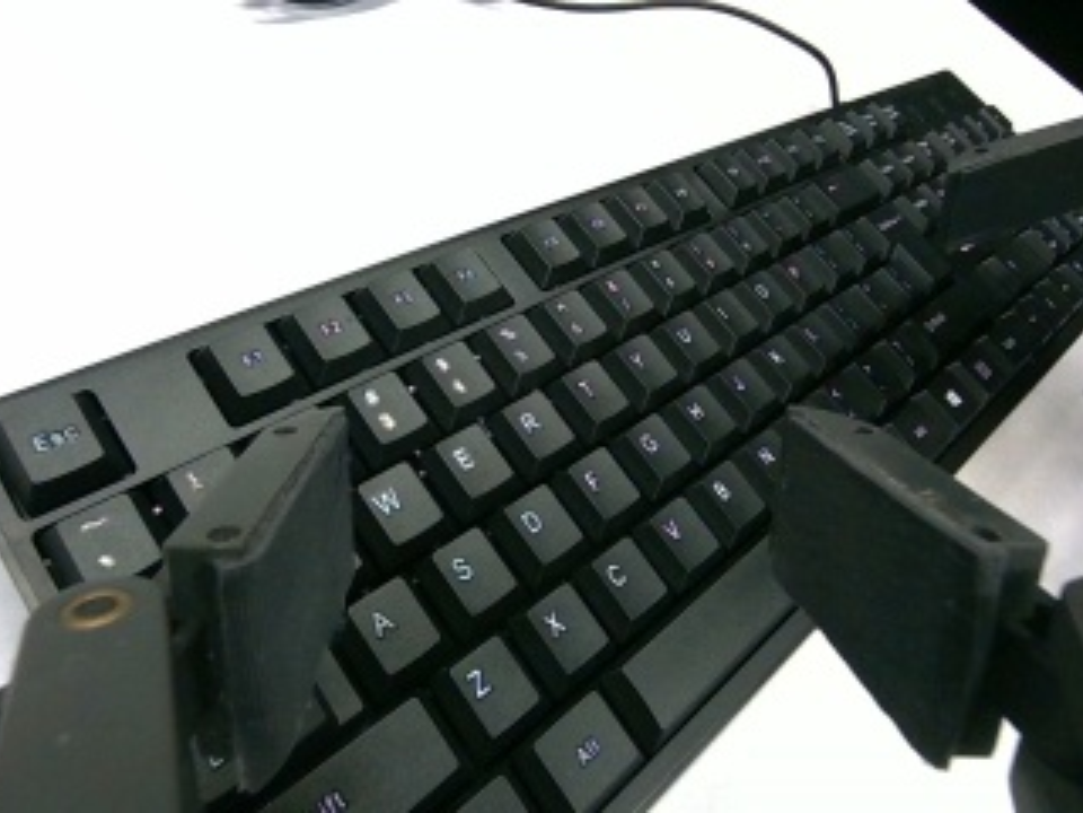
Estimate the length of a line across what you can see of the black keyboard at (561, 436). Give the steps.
Real size ≈ 13.2 cm
Opposite edges: (488, 225), (677, 769)
Size in pixels = √((677 - 488)² + (769 - 225)²) = 576 px
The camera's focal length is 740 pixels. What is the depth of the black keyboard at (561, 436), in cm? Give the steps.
Distance from the camera = focal length × real size / size in pixels = 740 × 13.2 / 576 = 17.0 cm
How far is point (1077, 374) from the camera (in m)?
0.287
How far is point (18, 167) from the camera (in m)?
0.176
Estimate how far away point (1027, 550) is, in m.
0.067
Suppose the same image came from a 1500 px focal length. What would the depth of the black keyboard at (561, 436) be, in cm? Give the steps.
Distance from the camera = focal length × real size / size in pixels = 1500 × 13.2 / 576 = 34.4 cm
